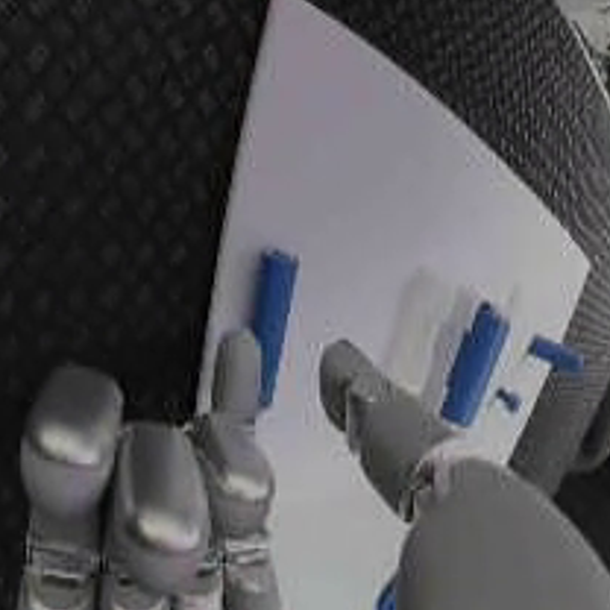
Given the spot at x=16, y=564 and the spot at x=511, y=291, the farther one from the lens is the spot at x=511, y=291.
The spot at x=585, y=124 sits 27.7 cm from the camera.
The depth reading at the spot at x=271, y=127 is 14.2 cm.
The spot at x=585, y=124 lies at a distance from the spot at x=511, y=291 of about 13.9 cm.
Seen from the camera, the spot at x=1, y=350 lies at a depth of 11.1 cm.
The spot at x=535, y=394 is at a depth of 37.7 cm.
